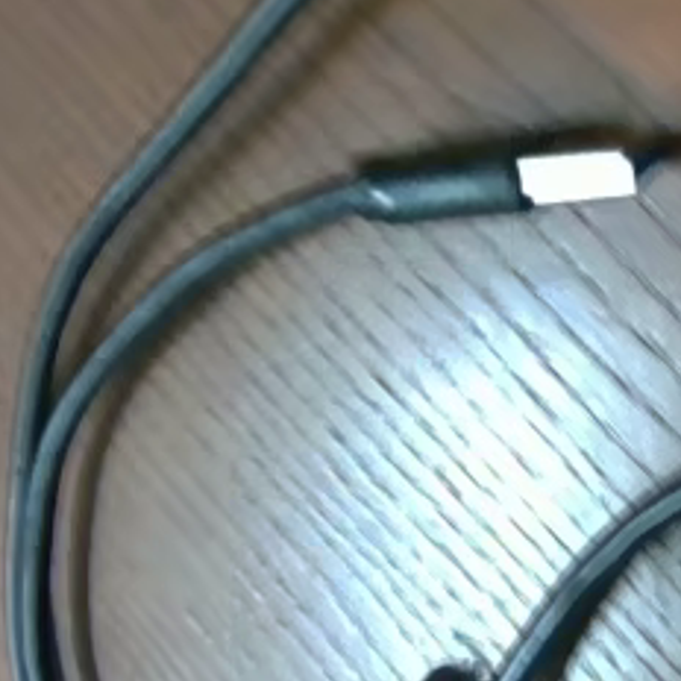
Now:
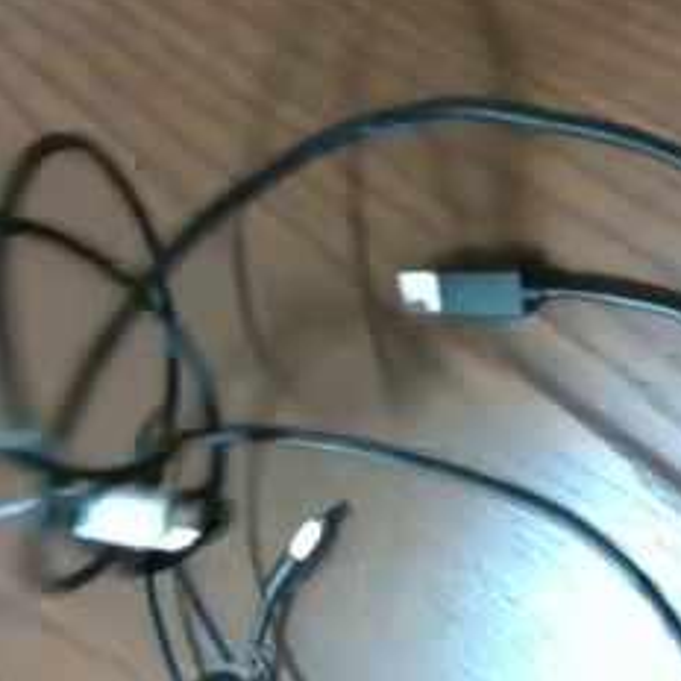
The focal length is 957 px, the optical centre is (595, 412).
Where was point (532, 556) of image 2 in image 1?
[463, 294]
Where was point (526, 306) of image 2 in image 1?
out of view
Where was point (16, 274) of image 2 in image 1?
out of view
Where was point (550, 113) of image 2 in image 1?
out of view
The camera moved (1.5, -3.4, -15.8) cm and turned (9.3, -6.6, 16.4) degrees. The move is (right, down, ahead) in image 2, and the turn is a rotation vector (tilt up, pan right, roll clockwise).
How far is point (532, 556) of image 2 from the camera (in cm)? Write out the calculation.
Match in image 1: (463, 294)
Lens distortion: small
Corrected for the turn = (463, 294) rotated by (-9.3, 6.6, -16.4) degrees = (568, 474)
Disparity in y = 474 − 556 = -82 px
Pixels from centre = 474 − 412 = 62 px
Depth = (focal length × move down − pixels from centre × move ahead) / disparity = (957 × (-3.4) − 62 × (-15.8)) / (-82) = (-3253.8 − (-979.6)) / (-82) = -2274.2 / (-82) = 27.7 cm
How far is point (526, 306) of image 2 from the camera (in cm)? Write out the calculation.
Match in image 1: out of view, so can't triangulate
Depth by eye ≈ 26.6 cm
